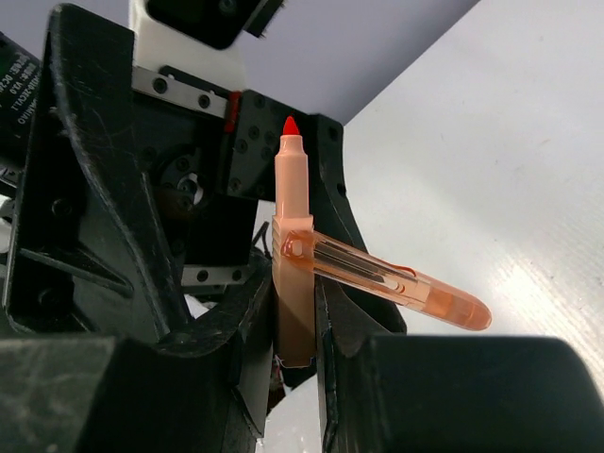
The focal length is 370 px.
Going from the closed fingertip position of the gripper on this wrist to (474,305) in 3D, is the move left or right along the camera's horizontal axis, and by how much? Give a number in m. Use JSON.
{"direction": "right", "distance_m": 0.065}

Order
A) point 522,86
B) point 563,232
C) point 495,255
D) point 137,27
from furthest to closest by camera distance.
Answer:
point 522,86, point 495,255, point 563,232, point 137,27

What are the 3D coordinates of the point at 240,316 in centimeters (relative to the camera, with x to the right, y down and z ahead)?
(-1.7, 2.3, 9.1)

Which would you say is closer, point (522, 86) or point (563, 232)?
point (563, 232)

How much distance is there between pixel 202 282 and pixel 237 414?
10.1 centimetres

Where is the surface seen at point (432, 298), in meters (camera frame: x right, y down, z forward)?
(0.043, 0.026, 0.129)

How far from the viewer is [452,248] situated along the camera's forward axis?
410 mm

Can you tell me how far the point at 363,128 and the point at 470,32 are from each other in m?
0.21

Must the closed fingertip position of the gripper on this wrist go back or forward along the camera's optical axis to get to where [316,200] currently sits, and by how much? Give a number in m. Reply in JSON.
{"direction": "forward", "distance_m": 0.032}

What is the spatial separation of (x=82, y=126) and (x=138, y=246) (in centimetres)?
3.9

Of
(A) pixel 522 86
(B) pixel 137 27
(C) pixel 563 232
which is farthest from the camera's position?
(A) pixel 522 86

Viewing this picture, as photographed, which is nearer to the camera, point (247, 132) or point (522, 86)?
point (247, 132)

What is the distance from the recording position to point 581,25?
437 millimetres

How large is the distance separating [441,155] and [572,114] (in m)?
0.14

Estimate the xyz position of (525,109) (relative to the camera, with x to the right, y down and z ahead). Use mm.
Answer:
(254, -136, 433)

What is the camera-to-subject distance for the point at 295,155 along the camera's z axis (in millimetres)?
117

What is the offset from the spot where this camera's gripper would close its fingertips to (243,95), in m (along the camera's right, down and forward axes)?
(-0.025, -0.078, 0.022)

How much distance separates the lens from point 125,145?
11.0 centimetres

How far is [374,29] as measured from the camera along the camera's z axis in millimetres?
594

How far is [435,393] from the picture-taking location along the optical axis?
0.101 feet

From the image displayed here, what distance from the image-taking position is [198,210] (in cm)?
17.7

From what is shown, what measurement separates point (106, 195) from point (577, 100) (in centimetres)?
47.2

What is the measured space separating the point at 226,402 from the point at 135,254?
45mm

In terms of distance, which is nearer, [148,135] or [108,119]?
[108,119]

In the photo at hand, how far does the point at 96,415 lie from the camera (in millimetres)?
36

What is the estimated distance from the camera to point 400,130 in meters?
0.55

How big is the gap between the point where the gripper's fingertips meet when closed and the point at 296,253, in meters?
0.04
